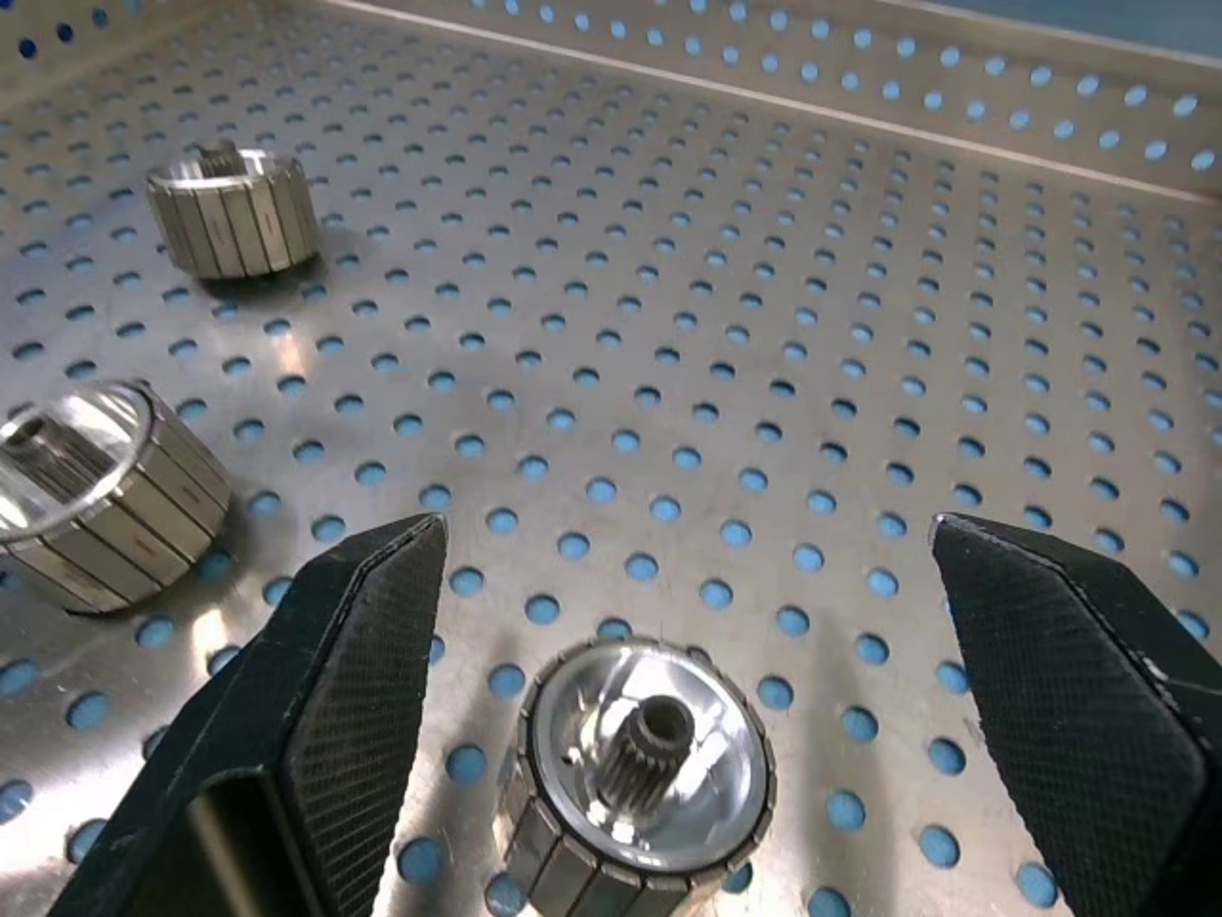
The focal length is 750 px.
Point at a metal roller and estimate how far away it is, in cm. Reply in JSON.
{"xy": [111, 495], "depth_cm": 12.1}
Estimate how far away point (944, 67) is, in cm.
26.5
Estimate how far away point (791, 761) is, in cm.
12.6
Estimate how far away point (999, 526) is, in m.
0.095
